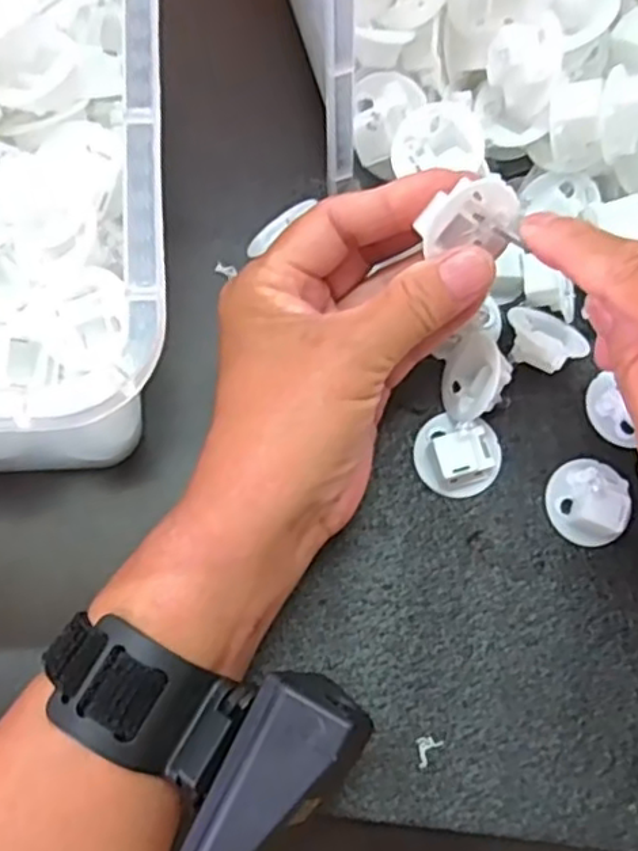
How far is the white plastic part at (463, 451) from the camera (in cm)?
29.5
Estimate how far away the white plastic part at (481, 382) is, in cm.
29.4
